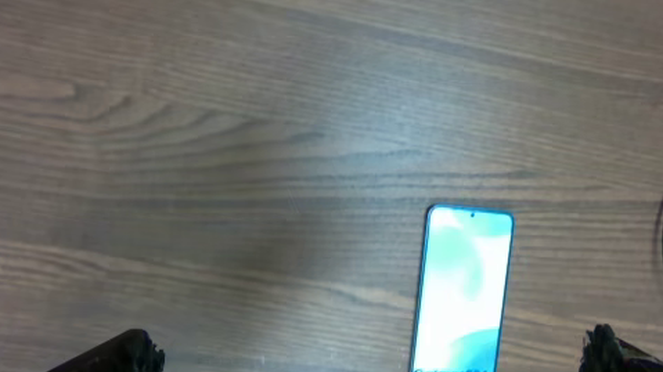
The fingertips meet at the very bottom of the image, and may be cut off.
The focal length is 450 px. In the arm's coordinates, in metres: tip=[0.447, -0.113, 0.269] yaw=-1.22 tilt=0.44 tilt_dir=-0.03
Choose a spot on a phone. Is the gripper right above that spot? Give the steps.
Phone: pixel (468, 233)
Spot straight below the gripper: (315, 221)
Error right in the image: about 0.127 m
Error up in the image: about -0.008 m
Image right, in the arm's axes = (cos(yaw), sin(yaw)) = (cos(-1.22), sin(-1.22)) = (0.344, -0.939)
Image up, in the arm's axes = (-sin(yaw), cos(yaw)) = (0.939, 0.344)
Move = error right * image right + error up * image up = 0.127 * (0.344, -0.939) + (-0.008) * (0.939, 0.344) = (0.036, -0.122) m
Goal = tip + move = (0.447, -0.113) + (0.036, -0.122) = (0.483, -0.235) m
Length of the move = sqrt(0.036^2 + (-0.122)^2) = 0.127 m
Lined up (within 0.02 m)? 0.127 >= 0.02, so no
